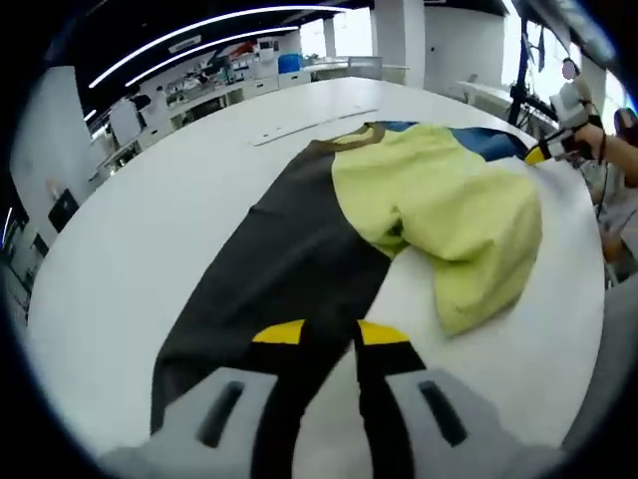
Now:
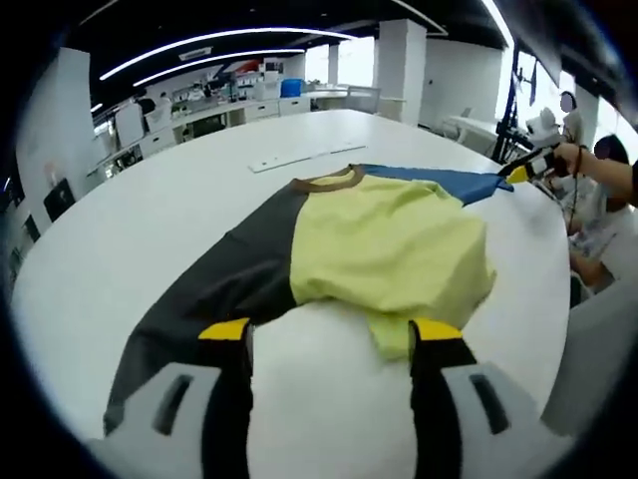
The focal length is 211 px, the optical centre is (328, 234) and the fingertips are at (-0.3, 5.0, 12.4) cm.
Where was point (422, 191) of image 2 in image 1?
[448, 139]
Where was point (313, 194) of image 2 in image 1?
[338, 152]
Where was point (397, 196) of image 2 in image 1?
[424, 145]
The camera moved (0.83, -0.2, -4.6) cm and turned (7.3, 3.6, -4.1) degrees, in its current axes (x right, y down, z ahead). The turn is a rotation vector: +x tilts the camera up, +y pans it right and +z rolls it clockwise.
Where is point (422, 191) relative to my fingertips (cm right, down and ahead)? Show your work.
In image 1: (448, 139)
Lens distortion: too large to triangulate
Depth: about 27.9 cm
Right of the camera: about 13.5 cm
Down from the camera: about -6.3 cm
Offset = (right, down, depth) - fingertips = (13.5, -6.3, 27.9) - (-0.3, 5.0, 12.4) = (13.8, -11.3, 15.5) cm
Would closing now pinch that exact spot? no
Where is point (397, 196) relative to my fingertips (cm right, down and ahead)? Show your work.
In image 1: (424, 145)
Lens distortion: too large to triangulate
Depth: about 27.8 cm
Right of the camera: about 9.5 cm
Down from the camera: about -5.3 cm
Offset = (right, down, depth) - fingertips = (9.5, -5.3, 27.8) - (-0.3, 5.0, 12.4) = (9.8, -10.3, 15.4) cm
Would closing now pinch that exact spot? no
